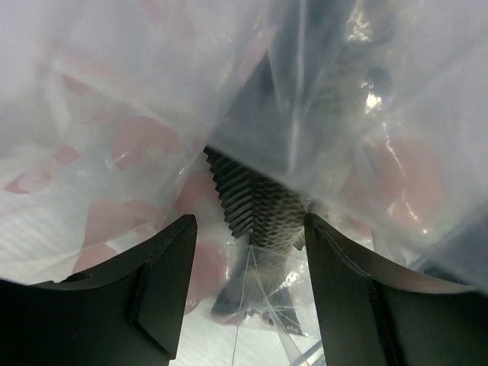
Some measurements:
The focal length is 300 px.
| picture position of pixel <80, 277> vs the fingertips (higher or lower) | lower |
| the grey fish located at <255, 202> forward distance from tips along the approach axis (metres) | 0.008 |
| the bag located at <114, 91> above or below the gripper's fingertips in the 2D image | above |
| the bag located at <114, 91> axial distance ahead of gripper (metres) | 0.026 |
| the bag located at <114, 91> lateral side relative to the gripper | left |
